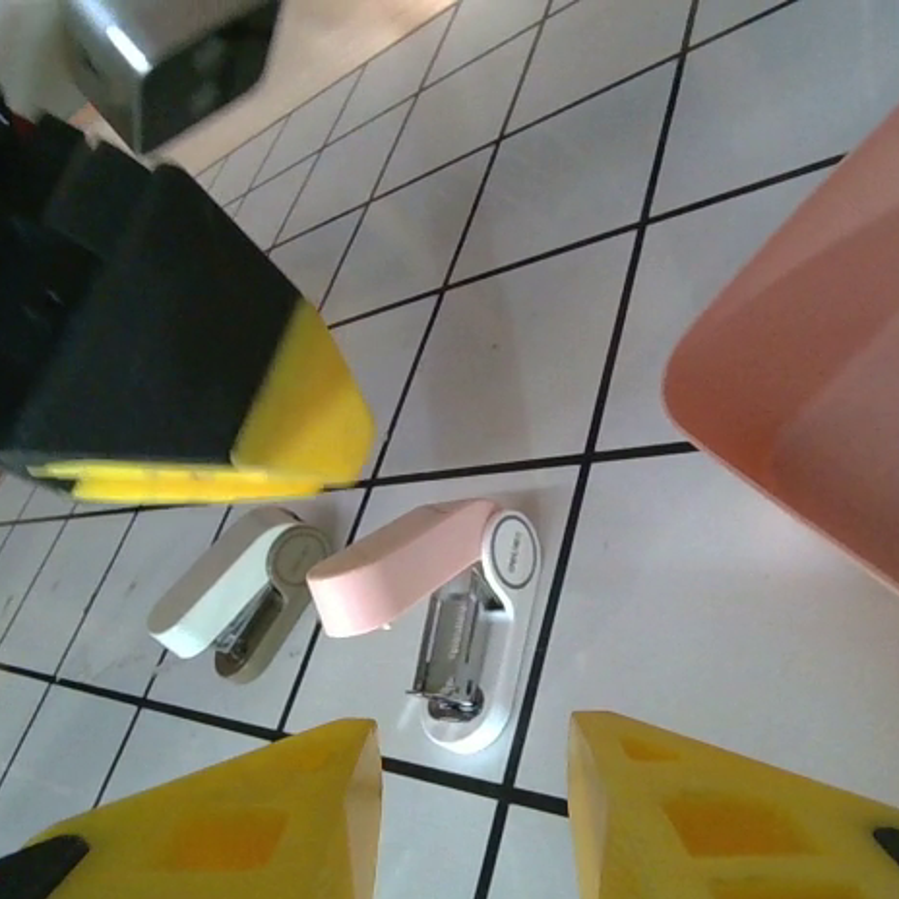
- What forward distance along the tool axis separates the fingertips from the stapler @ column 462, row 630? Reply in plain English.
- The axial distance from the jaws to the stapler @ column 462, row 630 is 4.0 inches.
